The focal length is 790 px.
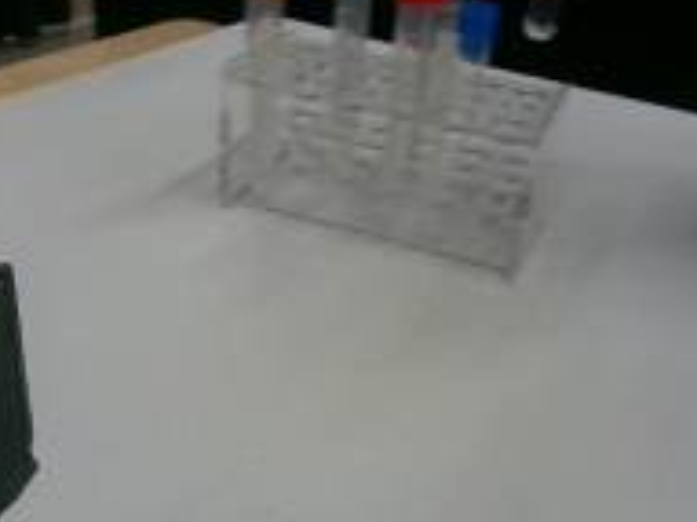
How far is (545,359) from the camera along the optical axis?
0.321m

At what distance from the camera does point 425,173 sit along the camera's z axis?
367 millimetres

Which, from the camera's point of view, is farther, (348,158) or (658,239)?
(658,239)

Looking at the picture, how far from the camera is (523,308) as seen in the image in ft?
1.153

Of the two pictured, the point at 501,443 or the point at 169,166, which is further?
the point at 169,166

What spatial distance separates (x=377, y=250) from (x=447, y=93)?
0.265ft

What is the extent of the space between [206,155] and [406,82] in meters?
0.155

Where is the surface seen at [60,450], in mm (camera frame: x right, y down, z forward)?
(-94, 62, 257)

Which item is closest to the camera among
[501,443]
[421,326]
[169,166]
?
[501,443]

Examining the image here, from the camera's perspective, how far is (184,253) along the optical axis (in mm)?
368

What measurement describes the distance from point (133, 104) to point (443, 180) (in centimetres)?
25.5

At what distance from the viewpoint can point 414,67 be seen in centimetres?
34.9

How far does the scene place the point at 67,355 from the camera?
298mm

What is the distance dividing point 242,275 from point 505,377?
0.125 m

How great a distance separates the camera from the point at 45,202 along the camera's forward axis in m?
0.399

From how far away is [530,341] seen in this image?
0.330 metres

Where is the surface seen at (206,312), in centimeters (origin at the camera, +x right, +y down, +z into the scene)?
(-5.9, 2.1, 33.0)

